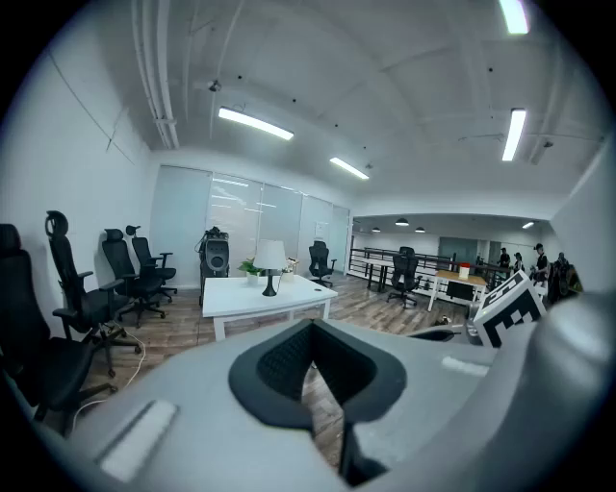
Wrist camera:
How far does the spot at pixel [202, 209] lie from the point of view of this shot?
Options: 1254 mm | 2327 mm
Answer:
2327 mm
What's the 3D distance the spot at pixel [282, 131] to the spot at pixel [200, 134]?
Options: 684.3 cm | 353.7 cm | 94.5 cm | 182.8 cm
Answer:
182.8 cm
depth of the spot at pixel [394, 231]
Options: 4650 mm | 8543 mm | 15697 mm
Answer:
4650 mm
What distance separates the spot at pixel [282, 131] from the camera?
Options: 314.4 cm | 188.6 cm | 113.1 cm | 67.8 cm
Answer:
188.6 cm
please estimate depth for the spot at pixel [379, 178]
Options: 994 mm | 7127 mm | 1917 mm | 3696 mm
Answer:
3696 mm
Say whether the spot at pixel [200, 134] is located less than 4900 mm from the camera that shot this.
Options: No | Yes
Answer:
Yes
